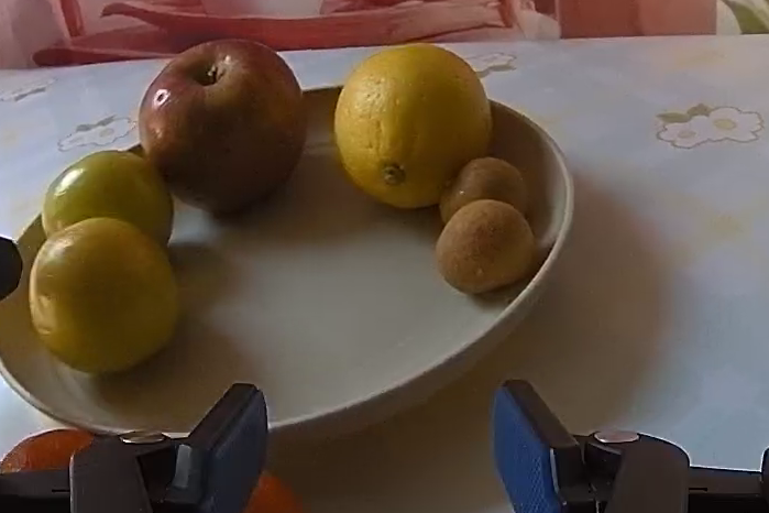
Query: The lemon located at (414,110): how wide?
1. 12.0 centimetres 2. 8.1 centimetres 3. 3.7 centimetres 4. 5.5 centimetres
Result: 4
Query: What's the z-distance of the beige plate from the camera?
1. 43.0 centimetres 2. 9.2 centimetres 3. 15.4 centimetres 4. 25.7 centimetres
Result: 4
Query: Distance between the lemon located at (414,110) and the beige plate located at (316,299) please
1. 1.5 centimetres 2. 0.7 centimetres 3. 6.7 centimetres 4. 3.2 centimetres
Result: 3
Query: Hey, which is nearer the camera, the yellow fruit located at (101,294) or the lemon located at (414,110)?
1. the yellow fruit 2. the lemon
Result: 1
